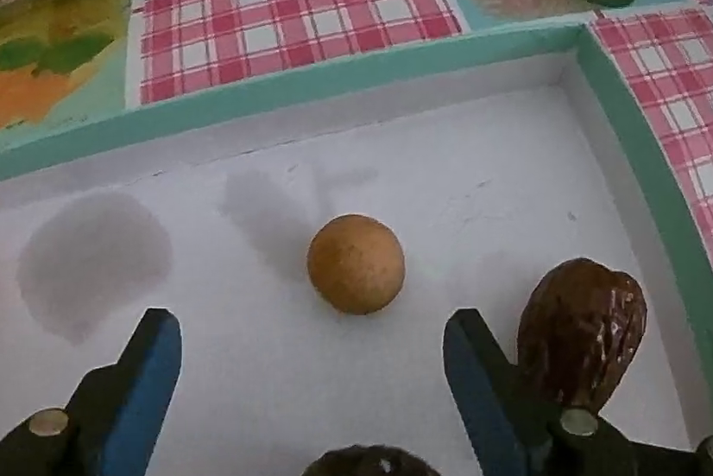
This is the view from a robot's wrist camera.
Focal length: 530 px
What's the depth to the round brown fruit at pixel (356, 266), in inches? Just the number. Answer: 5.3
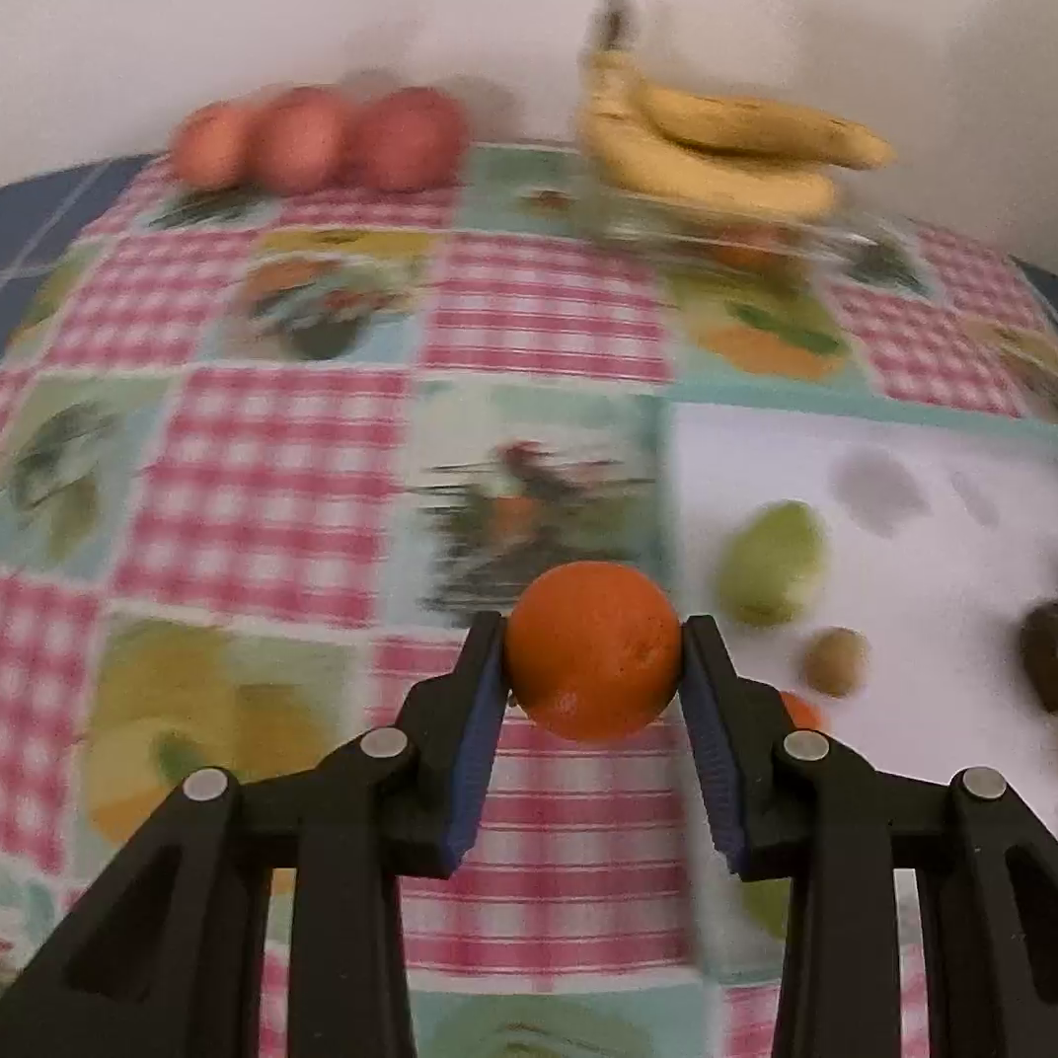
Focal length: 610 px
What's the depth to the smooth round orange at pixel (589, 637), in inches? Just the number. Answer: 3.9
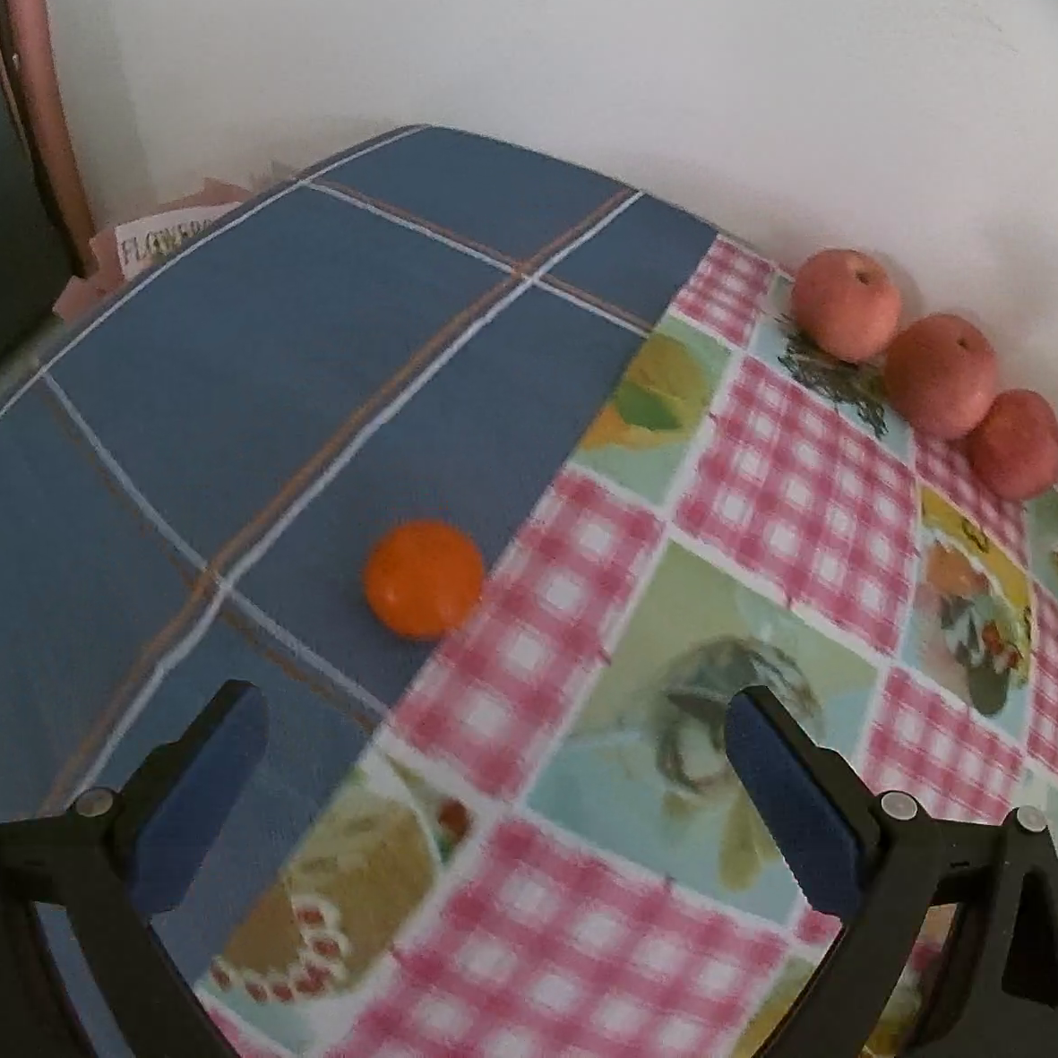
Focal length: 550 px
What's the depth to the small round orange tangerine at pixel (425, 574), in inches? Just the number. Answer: 6.6
